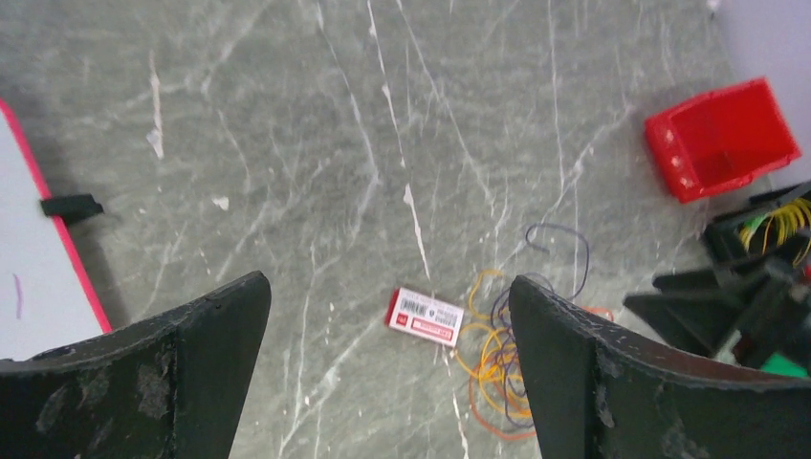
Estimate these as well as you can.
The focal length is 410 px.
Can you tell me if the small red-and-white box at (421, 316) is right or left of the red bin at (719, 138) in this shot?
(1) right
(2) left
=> (2) left
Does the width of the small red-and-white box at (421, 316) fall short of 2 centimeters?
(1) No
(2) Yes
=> (1) No
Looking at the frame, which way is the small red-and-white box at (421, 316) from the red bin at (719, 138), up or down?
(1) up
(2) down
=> (2) down
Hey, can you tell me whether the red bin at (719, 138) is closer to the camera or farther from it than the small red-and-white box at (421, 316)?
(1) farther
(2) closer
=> (1) farther
